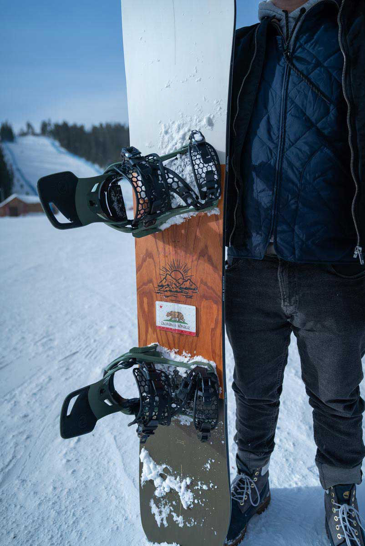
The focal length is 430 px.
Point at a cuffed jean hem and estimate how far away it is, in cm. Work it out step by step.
Position in the image: (250, 461)
Edges: (235, 461), (269, 461)
Apparent size = 269 - 235 = 34 px
True size ≈ 10.8 cm
Depth = focal length · true size / apparent size = 430 · 10.8 / 34 = 136.6 cm
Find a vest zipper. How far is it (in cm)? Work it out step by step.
Position in the image: (282, 134)
Edges: (270, 241), (305, 12)
Apparent size = √((305 - 270)² + (241 - 12)²) = 232 px
True size ≈ 60.1 cm
Depth = focal length · true size / apparent size = 430 · 60.1 / 232 = 111.4 cm
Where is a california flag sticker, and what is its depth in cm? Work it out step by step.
Position in the image: (176, 317)
Edges: (155, 310), (195, 325)
Apparent size = √((195 - 155)² + (325 - 310)²) = 43 px
True size ≈ 13.6 cm
Depth = focal length · true size / apparent size = 430 · 13.6 / 43 = 136.0 cm
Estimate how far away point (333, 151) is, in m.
1.077
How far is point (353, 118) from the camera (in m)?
1.039
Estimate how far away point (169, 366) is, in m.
1.375
